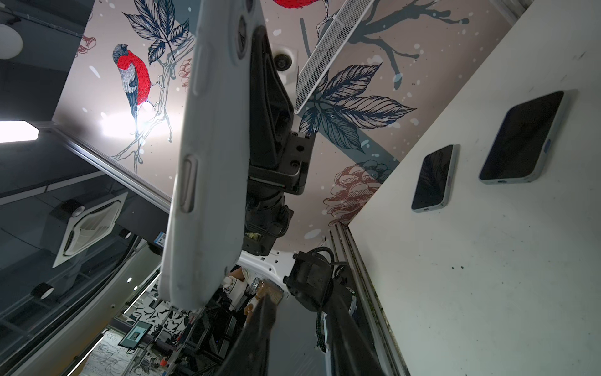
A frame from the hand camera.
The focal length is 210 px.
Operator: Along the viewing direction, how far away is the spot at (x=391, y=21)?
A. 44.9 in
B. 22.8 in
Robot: B. 22.8 in
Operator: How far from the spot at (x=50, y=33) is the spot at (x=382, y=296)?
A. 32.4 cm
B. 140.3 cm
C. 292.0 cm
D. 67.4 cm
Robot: C. 292.0 cm
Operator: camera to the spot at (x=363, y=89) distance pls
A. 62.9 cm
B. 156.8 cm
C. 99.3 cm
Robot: A. 62.9 cm
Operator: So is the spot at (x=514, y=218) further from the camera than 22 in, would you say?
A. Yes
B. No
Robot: B. No
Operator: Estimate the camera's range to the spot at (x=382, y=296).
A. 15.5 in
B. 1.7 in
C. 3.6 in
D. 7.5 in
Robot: A. 15.5 in
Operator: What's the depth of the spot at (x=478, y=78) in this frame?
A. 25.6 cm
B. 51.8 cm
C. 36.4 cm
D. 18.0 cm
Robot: B. 51.8 cm
